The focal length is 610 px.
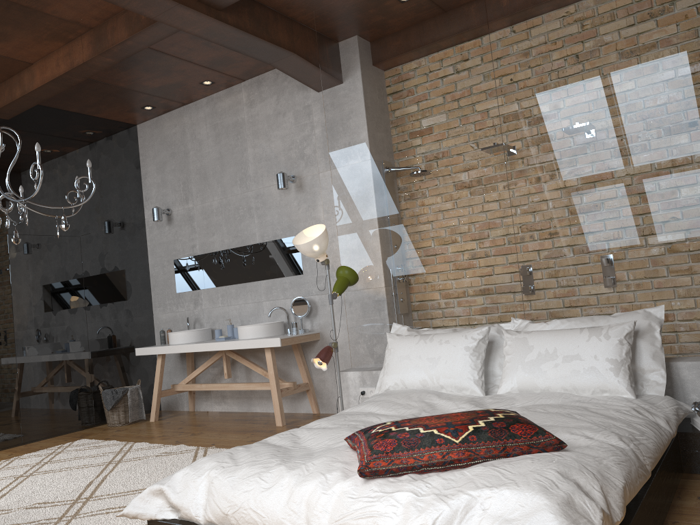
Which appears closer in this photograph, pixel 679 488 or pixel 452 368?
pixel 679 488

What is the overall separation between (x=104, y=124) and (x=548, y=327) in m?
5.50

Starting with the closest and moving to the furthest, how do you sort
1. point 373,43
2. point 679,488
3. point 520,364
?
1. point 679,488
2. point 520,364
3. point 373,43

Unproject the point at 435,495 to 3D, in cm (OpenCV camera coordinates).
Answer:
(26, 72, 188)

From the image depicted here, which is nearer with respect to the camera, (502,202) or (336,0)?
(502,202)

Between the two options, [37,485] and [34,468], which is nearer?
[37,485]

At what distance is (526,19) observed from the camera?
3914 millimetres

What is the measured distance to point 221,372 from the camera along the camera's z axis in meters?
6.42

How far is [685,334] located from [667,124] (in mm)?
1195

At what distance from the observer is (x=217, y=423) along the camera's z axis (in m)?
5.73

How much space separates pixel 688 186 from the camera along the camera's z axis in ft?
11.1

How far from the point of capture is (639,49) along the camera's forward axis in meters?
3.53

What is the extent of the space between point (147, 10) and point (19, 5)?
3.56 ft

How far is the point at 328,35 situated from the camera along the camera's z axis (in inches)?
189

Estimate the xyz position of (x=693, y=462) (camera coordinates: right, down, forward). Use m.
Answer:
(1.66, 0.97, 2.93)

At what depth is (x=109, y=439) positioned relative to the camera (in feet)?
18.1

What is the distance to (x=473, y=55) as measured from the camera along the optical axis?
412 centimetres

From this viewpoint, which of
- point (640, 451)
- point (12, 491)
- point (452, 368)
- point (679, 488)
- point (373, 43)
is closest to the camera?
point (640, 451)

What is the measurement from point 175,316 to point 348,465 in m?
5.00

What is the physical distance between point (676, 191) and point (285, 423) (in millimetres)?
3531

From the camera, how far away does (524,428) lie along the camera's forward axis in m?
2.16

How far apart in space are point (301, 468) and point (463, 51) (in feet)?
10.1

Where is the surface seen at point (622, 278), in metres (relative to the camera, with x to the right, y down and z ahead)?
(1.62, 0.10, 3.60)
